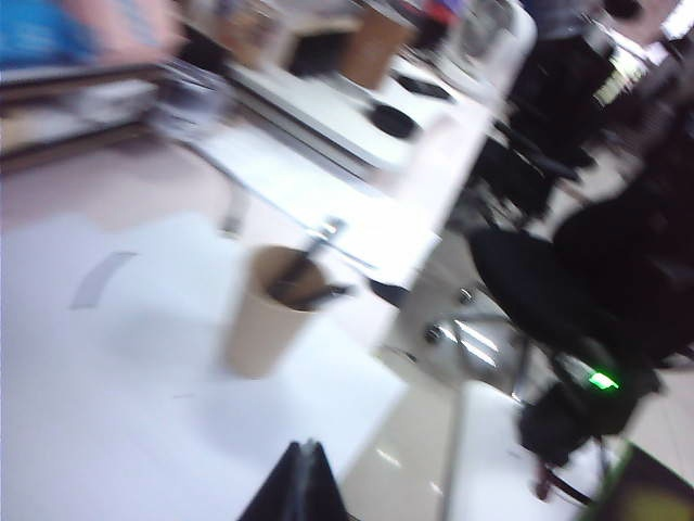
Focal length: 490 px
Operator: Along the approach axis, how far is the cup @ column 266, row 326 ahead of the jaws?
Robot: 226 millimeters
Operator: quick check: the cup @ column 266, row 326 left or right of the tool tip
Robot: left
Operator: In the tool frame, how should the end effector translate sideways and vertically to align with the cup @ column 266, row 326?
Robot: left by 59 millimeters / down by 136 millimeters
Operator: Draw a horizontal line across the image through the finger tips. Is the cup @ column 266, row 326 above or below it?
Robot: above
